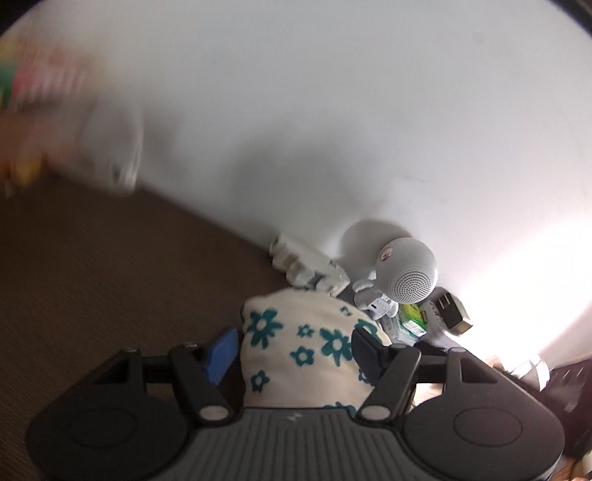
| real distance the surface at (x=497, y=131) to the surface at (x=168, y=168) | 386 millimetres |
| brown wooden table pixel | (x=111, y=281) |
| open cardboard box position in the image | open cardboard box not found |
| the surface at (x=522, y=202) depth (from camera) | 295 millimetres |
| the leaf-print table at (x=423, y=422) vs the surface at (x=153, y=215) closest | no leaf-print table visible |
